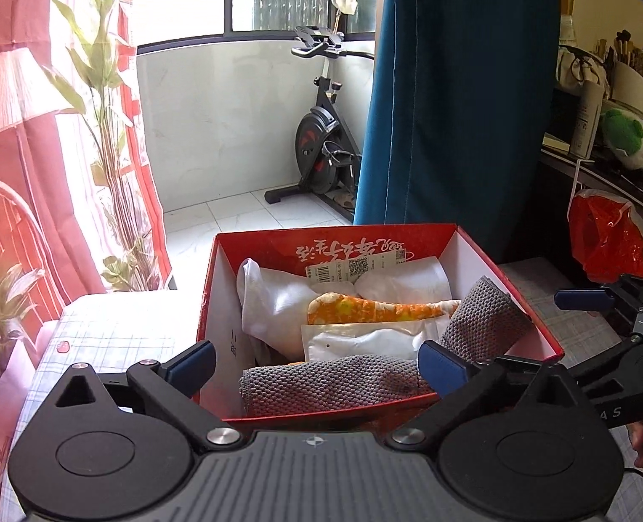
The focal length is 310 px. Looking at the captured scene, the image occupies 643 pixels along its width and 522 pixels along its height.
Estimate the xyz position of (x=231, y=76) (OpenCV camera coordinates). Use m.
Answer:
(-0.527, -1.096, 1.575)

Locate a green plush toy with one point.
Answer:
(624, 138)

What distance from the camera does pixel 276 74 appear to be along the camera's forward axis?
1692 millimetres

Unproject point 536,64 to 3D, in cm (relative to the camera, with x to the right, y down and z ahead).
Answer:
(31.0, -28.5, 30.5)

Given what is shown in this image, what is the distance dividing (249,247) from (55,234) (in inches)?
14.45

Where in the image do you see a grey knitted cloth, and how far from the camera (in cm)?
[333, 384], 23.9 cm

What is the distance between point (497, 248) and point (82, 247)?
2.574 feet

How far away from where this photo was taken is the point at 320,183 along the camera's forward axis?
1766 millimetres

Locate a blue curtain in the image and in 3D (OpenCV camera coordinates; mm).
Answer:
(455, 110), at (187, -210, 374)

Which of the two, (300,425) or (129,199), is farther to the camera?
(129,199)

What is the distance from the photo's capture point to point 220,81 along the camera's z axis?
61.36 inches

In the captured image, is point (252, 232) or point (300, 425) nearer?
point (300, 425)

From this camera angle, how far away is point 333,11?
63.54 inches

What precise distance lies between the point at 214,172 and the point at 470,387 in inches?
78.19

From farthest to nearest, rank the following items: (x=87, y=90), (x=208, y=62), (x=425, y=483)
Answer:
(x=208, y=62), (x=87, y=90), (x=425, y=483)

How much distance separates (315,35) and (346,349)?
65.24 inches

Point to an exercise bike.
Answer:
(321, 144)

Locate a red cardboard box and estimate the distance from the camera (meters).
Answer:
(375, 231), 0.372 meters

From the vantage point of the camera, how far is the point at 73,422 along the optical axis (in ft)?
0.162

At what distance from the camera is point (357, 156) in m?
1.398

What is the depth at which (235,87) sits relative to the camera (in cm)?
162.6

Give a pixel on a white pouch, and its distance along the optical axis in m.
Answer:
(363,343), 0.291 m

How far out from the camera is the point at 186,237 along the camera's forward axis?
157.3cm
